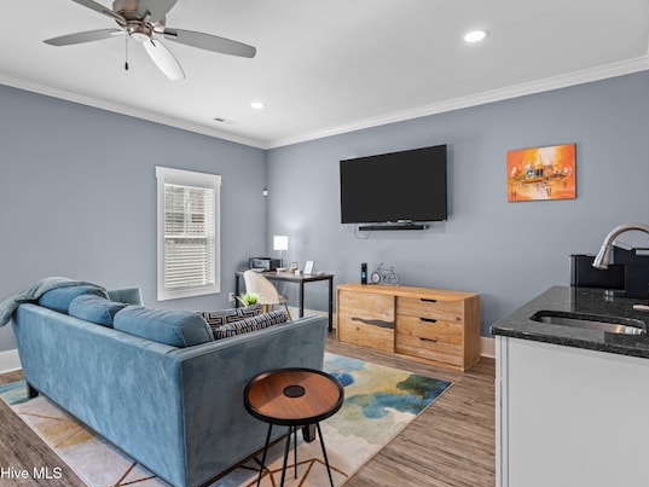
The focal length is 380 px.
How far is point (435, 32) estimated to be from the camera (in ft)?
8.54

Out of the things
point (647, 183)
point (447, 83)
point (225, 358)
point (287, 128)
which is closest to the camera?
point (225, 358)

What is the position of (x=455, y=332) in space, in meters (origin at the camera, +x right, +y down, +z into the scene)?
(1.20, 0.82, 3.47)

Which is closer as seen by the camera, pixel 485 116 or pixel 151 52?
pixel 151 52

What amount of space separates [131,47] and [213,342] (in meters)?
2.41

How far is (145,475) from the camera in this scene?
6.53 ft

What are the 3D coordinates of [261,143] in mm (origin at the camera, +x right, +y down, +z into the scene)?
(-935, -1507, 5758)

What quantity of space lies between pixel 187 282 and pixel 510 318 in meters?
4.27

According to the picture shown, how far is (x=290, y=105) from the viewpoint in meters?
4.13

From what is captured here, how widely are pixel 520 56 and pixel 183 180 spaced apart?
3857 mm

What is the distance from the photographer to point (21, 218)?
3628 mm

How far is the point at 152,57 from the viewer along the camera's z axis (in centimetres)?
243

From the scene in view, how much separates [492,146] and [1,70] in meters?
4.47

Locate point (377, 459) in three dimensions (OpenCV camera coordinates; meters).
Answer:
(0.29, 1.18, 2.09)

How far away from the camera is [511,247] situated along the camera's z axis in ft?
11.9

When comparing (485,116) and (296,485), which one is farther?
(485,116)

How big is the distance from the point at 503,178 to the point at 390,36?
1.80 meters

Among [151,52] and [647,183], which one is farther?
[647,183]

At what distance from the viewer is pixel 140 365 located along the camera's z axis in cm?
172

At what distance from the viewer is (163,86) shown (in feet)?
12.0

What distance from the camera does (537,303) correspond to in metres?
1.81

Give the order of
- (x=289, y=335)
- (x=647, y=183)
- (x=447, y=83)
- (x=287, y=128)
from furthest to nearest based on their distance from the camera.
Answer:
1. (x=287, y=128)
2. (x=447, y=83)
3. (x=647, y=183)
4. (x=289, y=335)

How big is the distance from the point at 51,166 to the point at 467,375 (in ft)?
14.3
